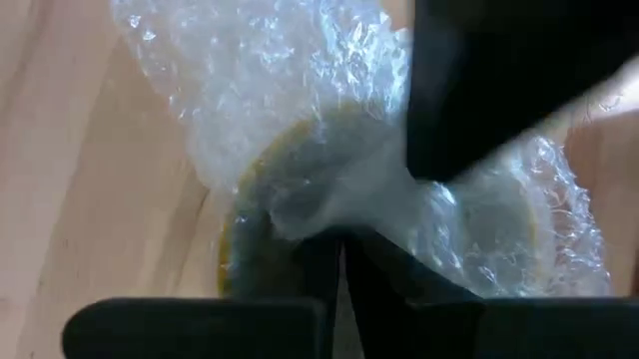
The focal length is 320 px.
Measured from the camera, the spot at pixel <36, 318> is fourteen centimetres away.
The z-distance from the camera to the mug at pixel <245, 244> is ten centimetres.
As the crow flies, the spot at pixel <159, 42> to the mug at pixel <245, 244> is ten centimetres.
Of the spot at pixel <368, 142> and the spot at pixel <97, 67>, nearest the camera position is the spot at pixel <368, 142>.
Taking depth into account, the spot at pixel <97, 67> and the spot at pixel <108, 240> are eight centimetres apart.
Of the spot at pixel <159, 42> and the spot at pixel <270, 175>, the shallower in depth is the spot at pixel <270, 175>.
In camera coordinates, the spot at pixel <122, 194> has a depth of fourteen centimetres.
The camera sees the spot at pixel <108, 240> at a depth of fourteen centimetres.
